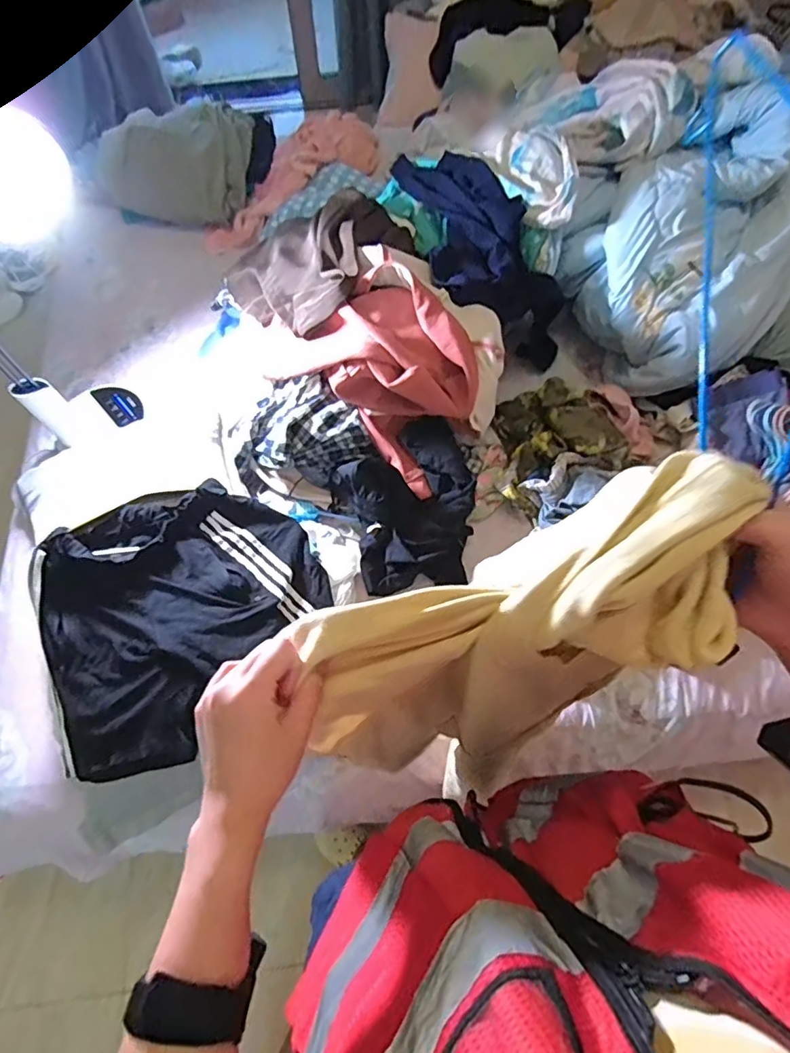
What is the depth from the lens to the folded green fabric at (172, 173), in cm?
139.8
